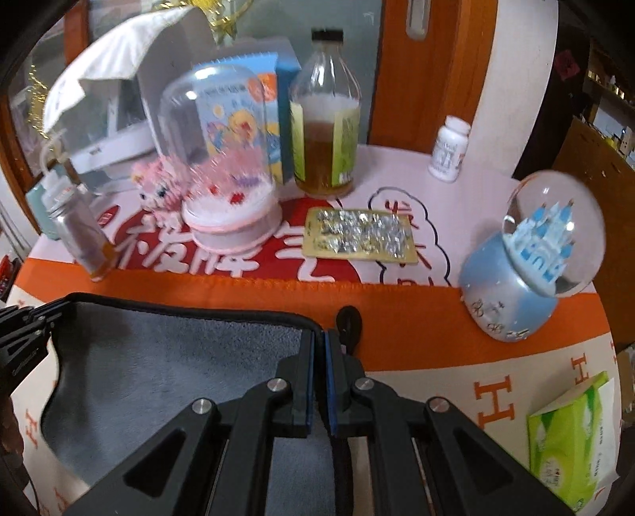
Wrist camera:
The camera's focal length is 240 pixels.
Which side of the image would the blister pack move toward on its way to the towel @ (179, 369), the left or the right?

left

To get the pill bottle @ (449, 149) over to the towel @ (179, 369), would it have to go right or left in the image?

left

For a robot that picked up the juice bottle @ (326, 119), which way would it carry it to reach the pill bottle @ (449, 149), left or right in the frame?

right

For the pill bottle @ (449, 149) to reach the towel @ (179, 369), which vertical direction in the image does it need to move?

down

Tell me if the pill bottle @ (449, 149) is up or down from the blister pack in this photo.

up

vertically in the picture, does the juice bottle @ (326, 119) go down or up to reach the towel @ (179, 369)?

down

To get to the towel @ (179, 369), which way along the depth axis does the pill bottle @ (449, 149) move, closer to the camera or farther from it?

closer

